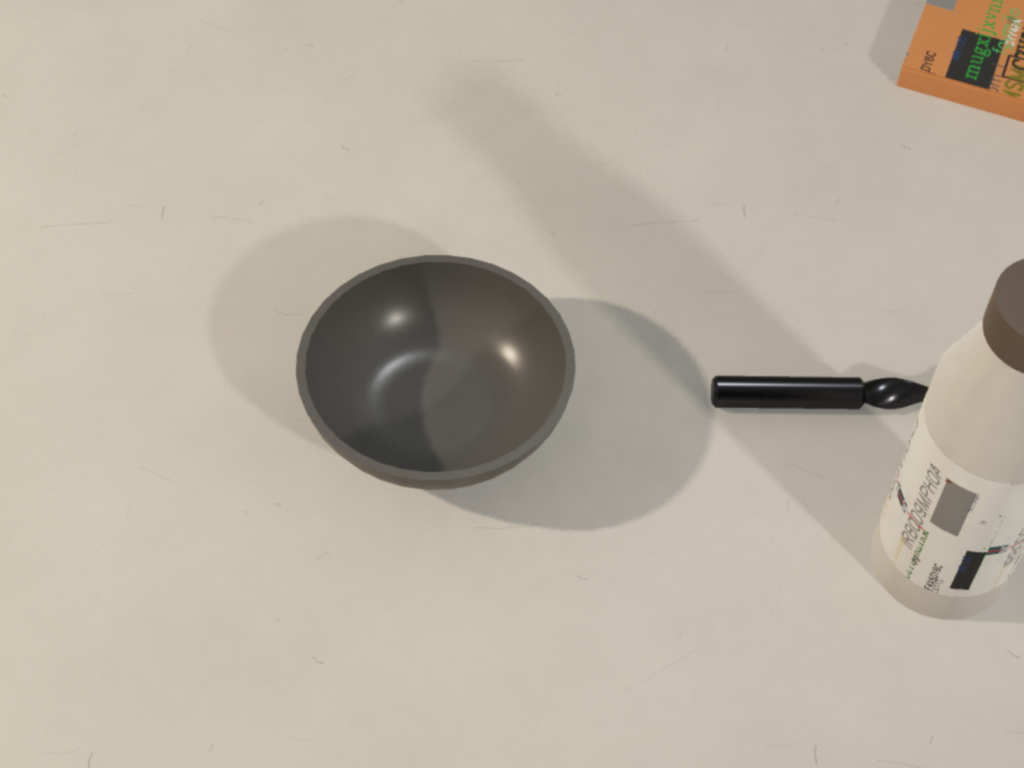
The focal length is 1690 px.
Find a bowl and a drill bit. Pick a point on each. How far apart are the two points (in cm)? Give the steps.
Bowl: pixel (435, 371), depth ≈ 57.2 cm
Drill bit: pixel (814, 392), depth ≈ 56.2 cm
Difference in the image plane ≈ 12.6 cm
Depth difference = 57.2 - 56.2 = 1.0 cm
Distance = √(difference in the image plane² + depth difference²) = √(12.6² + 1.0²) = 12.6 cm
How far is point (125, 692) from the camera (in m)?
0.51
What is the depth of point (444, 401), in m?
0.56
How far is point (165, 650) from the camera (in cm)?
51.4
